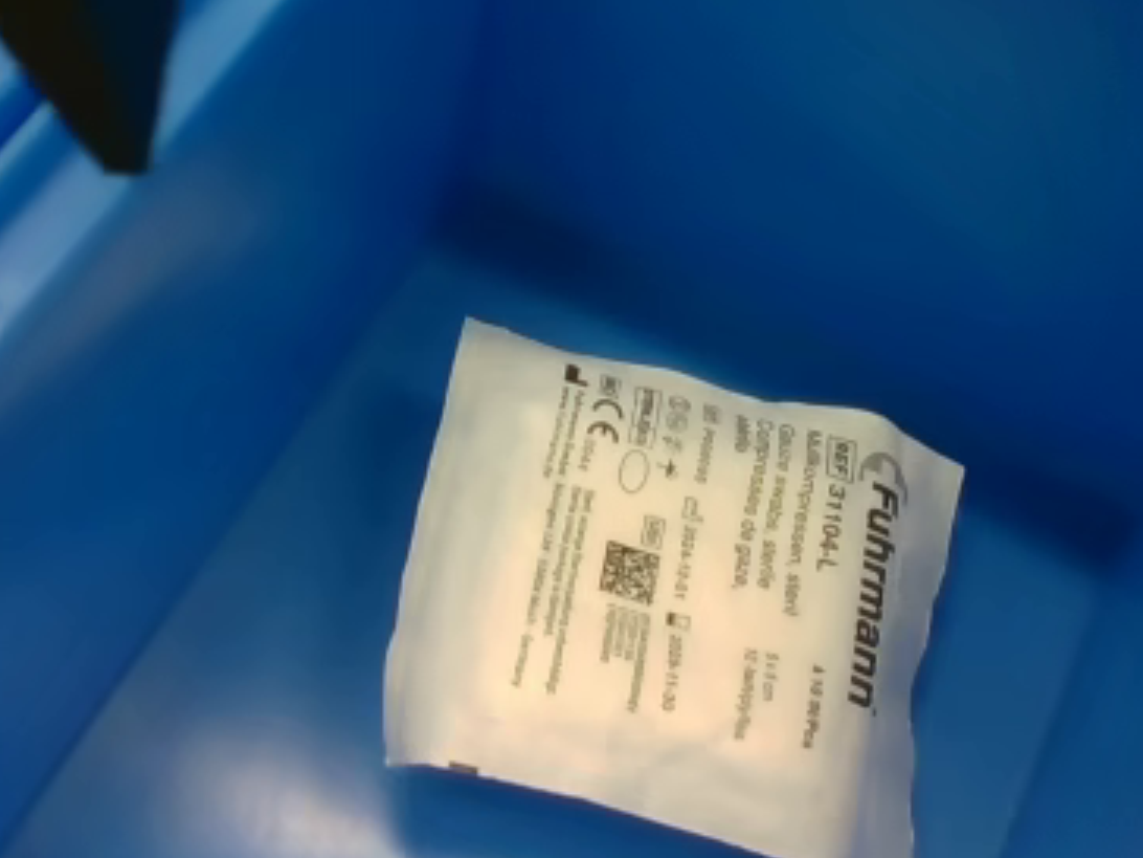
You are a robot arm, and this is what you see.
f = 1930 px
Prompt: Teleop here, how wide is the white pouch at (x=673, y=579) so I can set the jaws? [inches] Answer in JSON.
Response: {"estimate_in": 3.0}

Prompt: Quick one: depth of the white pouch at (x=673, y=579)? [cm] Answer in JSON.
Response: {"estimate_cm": 28.2}

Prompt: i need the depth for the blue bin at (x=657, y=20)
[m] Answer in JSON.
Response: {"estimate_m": 0.298}

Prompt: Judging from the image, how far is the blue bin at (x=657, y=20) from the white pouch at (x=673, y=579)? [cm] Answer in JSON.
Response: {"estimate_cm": 8.4}

